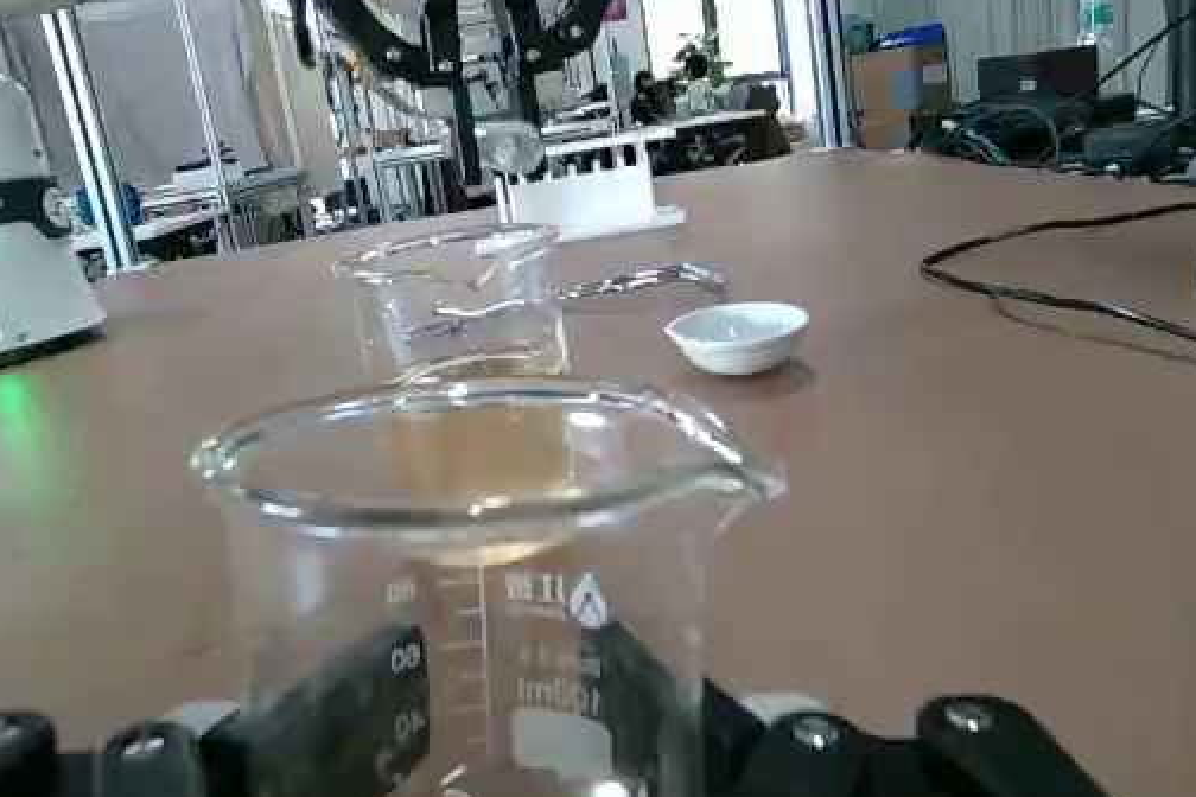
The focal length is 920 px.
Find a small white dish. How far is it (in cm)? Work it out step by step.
Position in the image: (734, 340)
Edge pixels: (676, 345), (801, 334)
Size in pixels = √((801 − 676)² + (345 − 334)²) = 125 px
Actual size ≈ 5.8 cm
Distance = focal length × actual size ÷ size in pixels = 920 × 5.8 ÷ 125 = 42.7 cm
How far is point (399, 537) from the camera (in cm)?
11.2
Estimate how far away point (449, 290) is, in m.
0.293
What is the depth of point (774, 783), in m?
0.099
